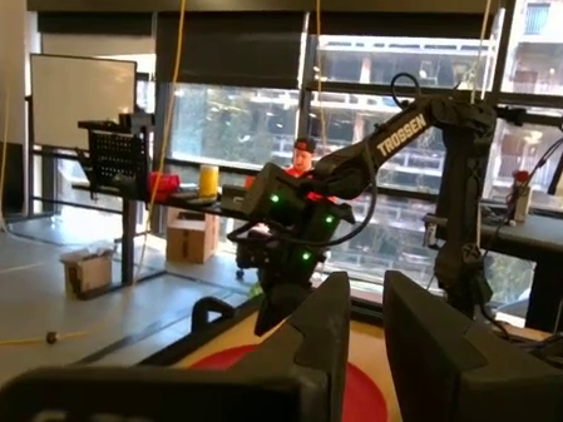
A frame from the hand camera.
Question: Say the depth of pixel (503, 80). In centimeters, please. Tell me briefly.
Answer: The camera is separated from pixel (503, 80) by 252.7 centimeters.

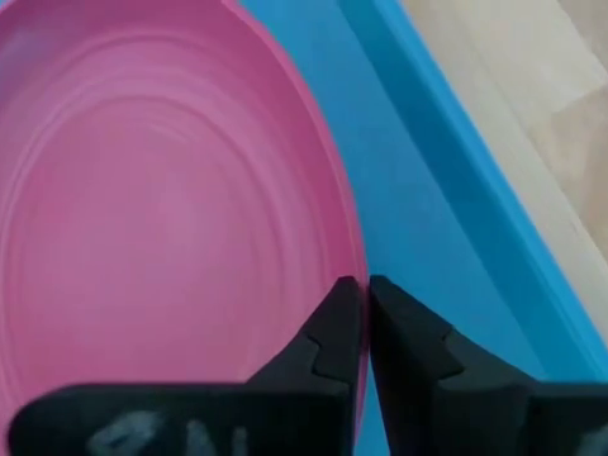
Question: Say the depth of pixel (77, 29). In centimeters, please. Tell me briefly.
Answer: The camera is separated from pixel (77, 29) by 15.2 centimeters.

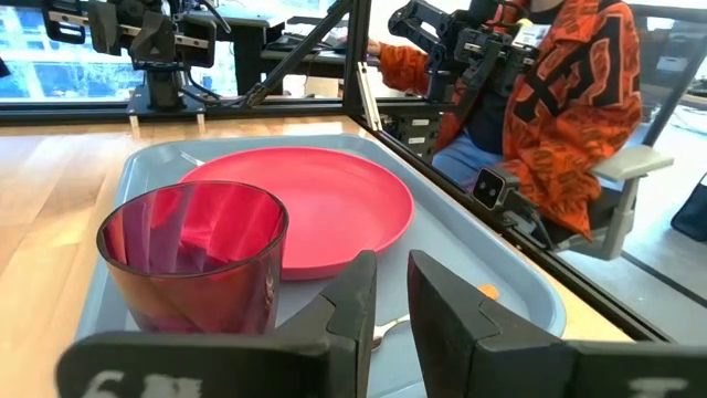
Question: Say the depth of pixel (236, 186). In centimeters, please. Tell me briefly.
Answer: The camera is separated from pixel (236, 186) by 23.6 centimeters.

